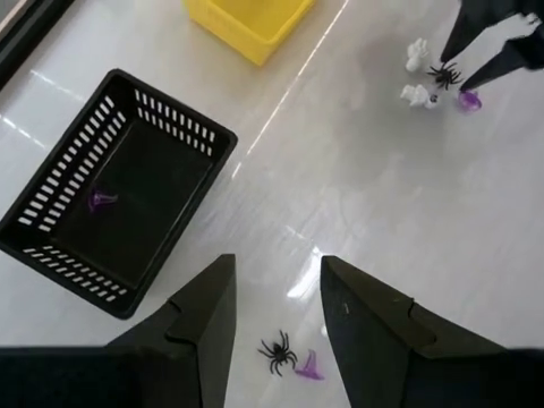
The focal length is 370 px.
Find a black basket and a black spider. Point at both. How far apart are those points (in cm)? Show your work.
Black basket: at (99, 215), depth ~ 30.6 cm
Black spider: at (280, 355), depth ~ 30.0 cm
Gap across the image ~ 18.9 cm
Depth gap = 30.6 - 30.0 = 0.6 cm
Total distance = sqrt(gap across the image**2 + depth gap**2) = sqrt(18.9**2 + 0.6**2) = 18.9 cm
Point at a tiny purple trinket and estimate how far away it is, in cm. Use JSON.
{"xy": [307, 372], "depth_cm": 29.8}
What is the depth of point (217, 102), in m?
0.338
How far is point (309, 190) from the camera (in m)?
0.329
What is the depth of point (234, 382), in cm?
29.4
